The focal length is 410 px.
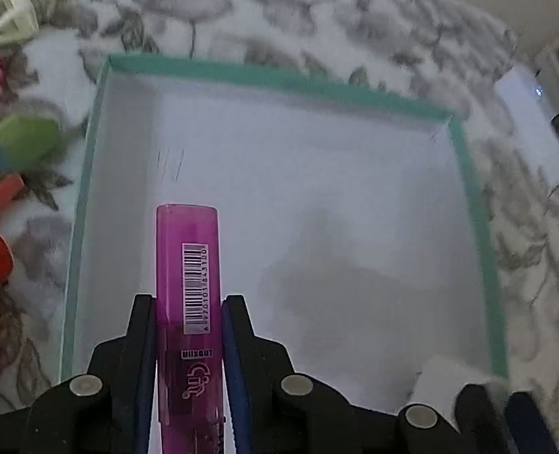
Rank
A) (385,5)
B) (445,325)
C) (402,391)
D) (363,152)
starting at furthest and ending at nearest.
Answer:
(385,5) > (363,152) > (445,325) > (402,391)

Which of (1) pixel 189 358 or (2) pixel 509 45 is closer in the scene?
(1) pixel 189 358

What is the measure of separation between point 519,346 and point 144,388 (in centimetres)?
27.6

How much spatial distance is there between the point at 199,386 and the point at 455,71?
347 mm

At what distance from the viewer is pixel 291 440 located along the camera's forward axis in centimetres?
7.0

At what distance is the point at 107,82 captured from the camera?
7.67 inches

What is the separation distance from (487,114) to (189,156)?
0.899ft

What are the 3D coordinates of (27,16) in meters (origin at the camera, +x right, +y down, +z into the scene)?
(-0.148, -0.131, 0.194)

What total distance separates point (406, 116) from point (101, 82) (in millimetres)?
193

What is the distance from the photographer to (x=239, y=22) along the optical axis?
265 mm

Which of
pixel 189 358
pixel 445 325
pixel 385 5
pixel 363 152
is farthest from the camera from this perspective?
pixel 385 5

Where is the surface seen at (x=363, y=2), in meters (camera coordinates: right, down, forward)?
(0.085, -0.196, 0.327)

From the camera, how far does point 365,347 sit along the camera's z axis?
0.210 meters

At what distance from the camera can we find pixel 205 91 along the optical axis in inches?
8.76

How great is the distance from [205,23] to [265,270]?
0.565ft

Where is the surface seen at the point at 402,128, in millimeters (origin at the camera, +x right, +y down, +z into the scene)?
(88, -65, 273)

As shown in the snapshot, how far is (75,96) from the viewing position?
20.6 centimetres

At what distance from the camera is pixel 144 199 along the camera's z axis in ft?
0.645

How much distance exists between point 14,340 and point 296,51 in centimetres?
25.1

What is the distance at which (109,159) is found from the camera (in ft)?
0.646

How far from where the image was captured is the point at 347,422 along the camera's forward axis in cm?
7.0

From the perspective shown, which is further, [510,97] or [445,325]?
[510,97]

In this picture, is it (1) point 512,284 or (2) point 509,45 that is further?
(2) point 509,45
